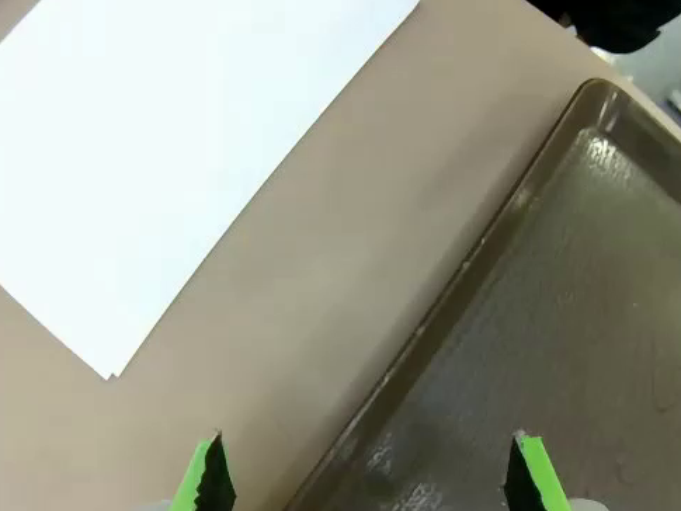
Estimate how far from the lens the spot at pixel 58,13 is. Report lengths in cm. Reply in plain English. The spot at pixel 58,13 sits 28.8 centimeters from the camera.
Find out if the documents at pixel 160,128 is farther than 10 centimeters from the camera Yes.
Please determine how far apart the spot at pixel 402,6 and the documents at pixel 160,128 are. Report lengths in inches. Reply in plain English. The Euclidean distance from the spot at pixel 402,6 to the documents at pixel 160,128 measures 6.8 inches.
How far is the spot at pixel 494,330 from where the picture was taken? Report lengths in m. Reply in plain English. The camera is separated from the spot at pixel 494,330 by 0.254 meters.
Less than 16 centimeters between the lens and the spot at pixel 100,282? No.
